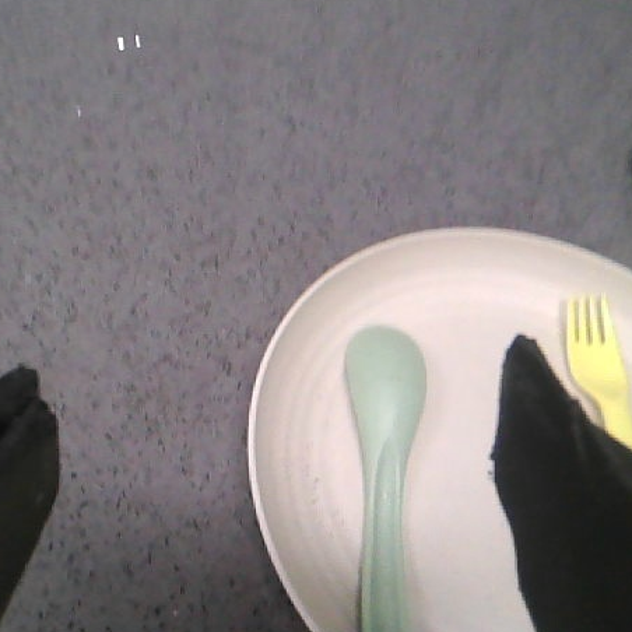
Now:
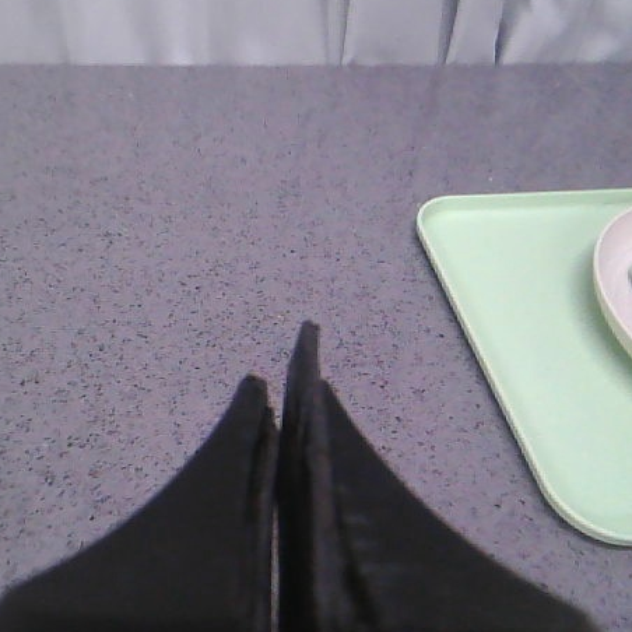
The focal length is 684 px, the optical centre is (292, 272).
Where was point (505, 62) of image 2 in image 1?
out of view
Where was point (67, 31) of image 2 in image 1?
out of view
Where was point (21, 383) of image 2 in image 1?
[201, 264]
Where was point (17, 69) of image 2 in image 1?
out of view
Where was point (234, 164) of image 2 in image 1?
[427, 59]
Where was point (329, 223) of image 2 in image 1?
[532, 137]
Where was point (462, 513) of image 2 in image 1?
out of view
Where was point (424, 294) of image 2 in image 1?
out of view
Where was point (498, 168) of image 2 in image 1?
out of view
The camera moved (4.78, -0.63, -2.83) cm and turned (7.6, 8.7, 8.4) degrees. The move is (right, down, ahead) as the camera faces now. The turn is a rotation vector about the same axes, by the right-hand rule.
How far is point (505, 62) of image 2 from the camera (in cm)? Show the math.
Same point in image 1: out of view, so can't triangulate
Depth ≈ 72.2 cm
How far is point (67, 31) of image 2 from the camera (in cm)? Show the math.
Same point in image 1: out of view, so can't triangulate
Depth ≈ 62.1 cm
